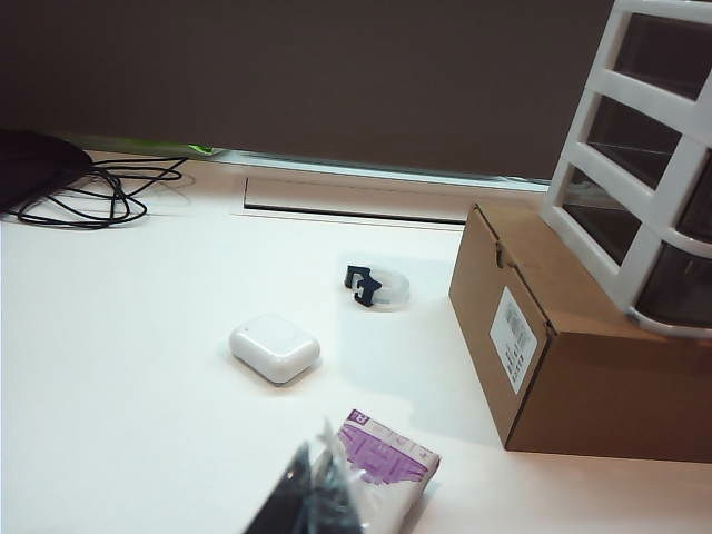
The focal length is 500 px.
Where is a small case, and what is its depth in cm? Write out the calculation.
Location: (275, 348)
Opposite edges: (241, 324), (306, 370)
Span in the image = √((306 - 241)² + (370 - 324)²) = 80 px
Physical span ≈ 5.4 cm
Distance from the camera = focal length · physical span / span in the image = 500 · 5.4 / 80 = 33.8 cm
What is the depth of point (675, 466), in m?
0.32
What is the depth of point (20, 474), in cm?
24.5
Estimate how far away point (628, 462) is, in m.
0.31
